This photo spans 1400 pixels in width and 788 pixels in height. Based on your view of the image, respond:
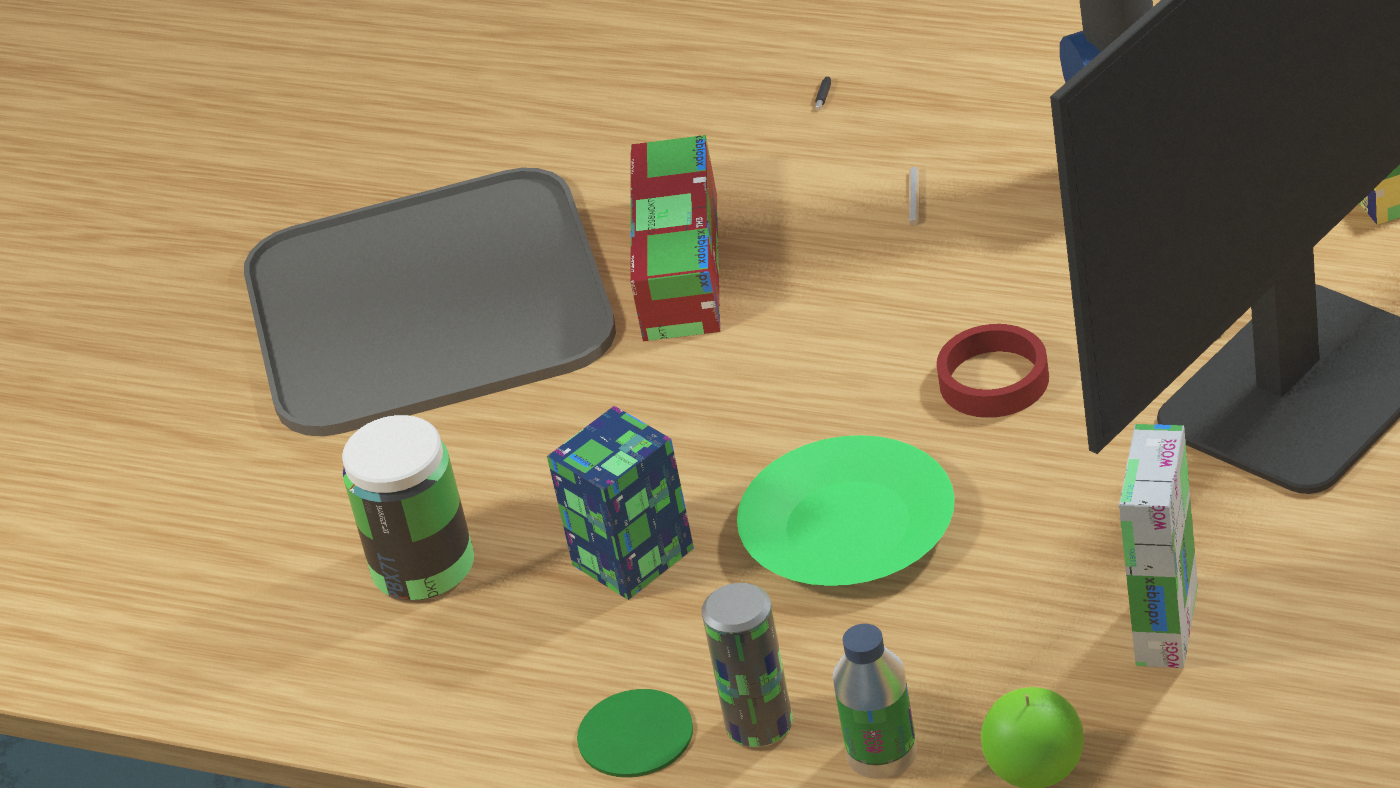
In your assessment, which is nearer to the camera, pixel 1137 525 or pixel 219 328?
pixel 1137 525

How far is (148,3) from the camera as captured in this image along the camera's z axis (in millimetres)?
3829

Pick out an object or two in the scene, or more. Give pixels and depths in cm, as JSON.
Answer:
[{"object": "coaster", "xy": [635, 733], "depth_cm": 294.3}, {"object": "plug", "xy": [823, 92], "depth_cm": 352.9}]

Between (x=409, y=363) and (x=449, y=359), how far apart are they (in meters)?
0.04

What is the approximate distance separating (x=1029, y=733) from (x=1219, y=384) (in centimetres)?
46.9

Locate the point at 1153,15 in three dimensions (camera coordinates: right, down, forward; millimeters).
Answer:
(329, -274, 2734)

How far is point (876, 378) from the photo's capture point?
3224 millimetres

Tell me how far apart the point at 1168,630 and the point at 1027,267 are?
515mm

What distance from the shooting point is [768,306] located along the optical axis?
10.888 ft

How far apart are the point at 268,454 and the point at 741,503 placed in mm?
443

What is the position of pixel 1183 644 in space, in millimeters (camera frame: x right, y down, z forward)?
(372, 193, 2905)

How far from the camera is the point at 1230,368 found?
10.340 feet

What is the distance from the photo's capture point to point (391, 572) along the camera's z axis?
10.096 feet

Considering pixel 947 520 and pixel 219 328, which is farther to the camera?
pixel 219 328

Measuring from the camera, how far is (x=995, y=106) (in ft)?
11.45

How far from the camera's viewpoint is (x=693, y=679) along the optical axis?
2984 mm

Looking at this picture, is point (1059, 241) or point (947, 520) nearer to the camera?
point (947, 520)

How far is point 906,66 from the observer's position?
355.6 centimetres
